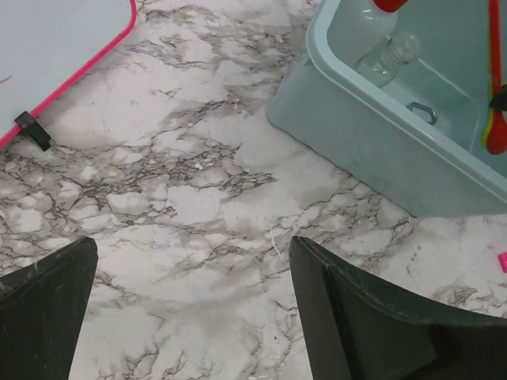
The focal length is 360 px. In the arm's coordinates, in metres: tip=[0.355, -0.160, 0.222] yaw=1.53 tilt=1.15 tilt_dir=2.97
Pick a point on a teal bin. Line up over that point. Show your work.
Teal bin: at (426, 163)
Going straight down, the gripper lands at: (140, 272)
Offset right in the image ≈ 0.242 m
Offset up in the image ≈ 0.095 m
Image right, in the arm's axes = (cos(yaw), sin(yaw)) = (cos(1.53), sin(1.53)) = (0.041, 0.999)
Image up, in the arm's axes = (-sin(yaw), cos(yaw)) = (-0.999, 0.041)
Move = offset right * image right + offset up * image up = 0.242 * (0.041, 0.999) + 0.095 * (-0.999, 0.041) = (-0.085, 0.246) m
New position = tip + move = (0.355, -0.160) + (-0.085, 0.246) = (0.270, 0.086) m
Length of the move = sqrt((-0.085)^2 + 0.246^2) = 0.260 m
Lined up before the move (within 0.02 m)? 0.260 >= 0.02, so no
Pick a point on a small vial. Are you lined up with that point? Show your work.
Small vial: at (388, 57)
Going straight down, the gripper lands at: (140, 272)
Offset right in the image ≈ 0.247 m
Offset up in the image ≈ 0.231 m
Image right, in the arm's axes = (cos(yaw), sin(yaw)) = (cos(1.53), sin(1.53)) = (0.041, 0.999)
Image up, in the arm's axes = (-sin(yaw), cos(yaw)) = (-0.999, 0.041)
Move = offset right * image right + offset up * image up = 0.247 * (0.041, 0.999) + 0.231 * (-0.999, 0.041) = (-0.221, 0.256) m
New position = tip + move = (0.355, -0.160) + (-0.221, 0.256) = (0.134, 0.096) m
Length of the move = sqrt((-0.221)^2 + 0.256^2) = 0.338 m
Lined up (within 0.02 m)? 0.338 >= 0.02, so no
